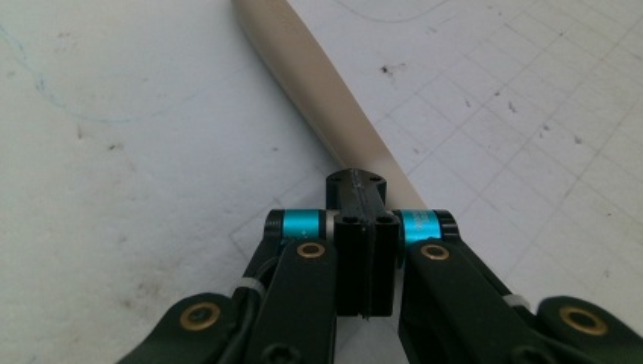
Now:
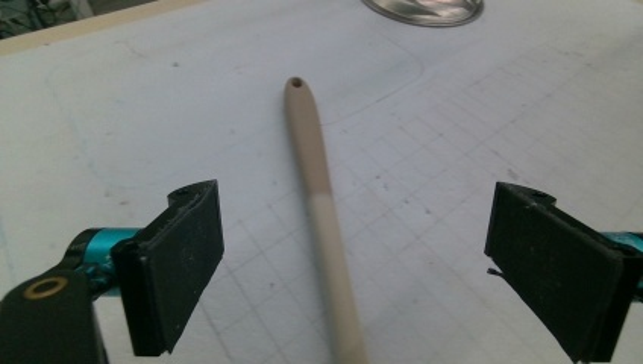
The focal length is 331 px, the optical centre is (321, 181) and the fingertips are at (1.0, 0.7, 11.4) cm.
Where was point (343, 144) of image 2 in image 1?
[436, 48]
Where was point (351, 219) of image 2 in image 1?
[480, 155]
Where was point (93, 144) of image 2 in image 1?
[37, 52]
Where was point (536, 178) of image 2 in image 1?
out of view
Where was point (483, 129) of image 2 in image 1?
[613, 27]
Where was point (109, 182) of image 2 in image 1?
[80, 114]
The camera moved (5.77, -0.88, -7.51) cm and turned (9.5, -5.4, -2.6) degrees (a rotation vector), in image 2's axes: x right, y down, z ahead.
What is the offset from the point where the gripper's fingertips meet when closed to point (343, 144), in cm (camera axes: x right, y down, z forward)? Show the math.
Match in image 1: (436, 48)
Lens distortion: small
Without the rotation = (436, 48) rotated by (-9.5, 5.4, 2.6) degrees = (470, 110)
Parallax in x = 470 - 343 = 127 px
Pixels from centre = 470 - 321 = 149 px
Depth = (focal length · move right - pixels from centre · move ahead) / parallax = (331 · 5.77 - 149 · (-7.51)) / 127 = (1909.87 - (-1118.99)) / 127 = 3028.86 / 127 = 23.8 cm
Right of the camera = (x - centre x) · depth / focal length = (343 - 321) · 23.8 / 331 = 1.6 cm
Down from the camera = (y - centre y) · depth / focal length = (144 - 181) · 23.8 / 331 = -2.7 cm
From the fingertips = (right, down, depth) - fingertips = (1.6, -2.7, 23.8) - (1.0, 0.7, 11.4) = (0.6, -3.4, 12.4) cm
Between the fingers? no
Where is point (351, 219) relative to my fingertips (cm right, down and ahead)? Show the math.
Match in image 1: (480, 155)
Lens distortion: small
Without the rotation = (480, 155) rotated by (-9.5, 5.4, 2.6) degrees = (521, 219)
Parallax in x = 521 - 351 = 170 px
Pixels from centre = 521 - 321 = 200 px
Depth = (focal length · move right - pixels from centre · move ahead) / parallax = (331 · 5.77 - 200 · (-7.51)) / 170 = (1909.87 - (-1502)) / 170 = 3411.87 / 170 = 20.1 cm
Right of the camera = (x - centre x) · depth / focal length = (351 - 321) · 20.1 / 331 = 1.8 cm
Down from the camera = (y - centre y) · depth / focal length = (219 - 181) · 20.1 / 331 = 2.3 cm
From the fingertips = (right, down, depth) - fingertips = (1.8, 2.3, 20.1) - (1.0, 0.7, 11.4) = (0.8, 1.6, 8.7) cm
Between the fingers? no
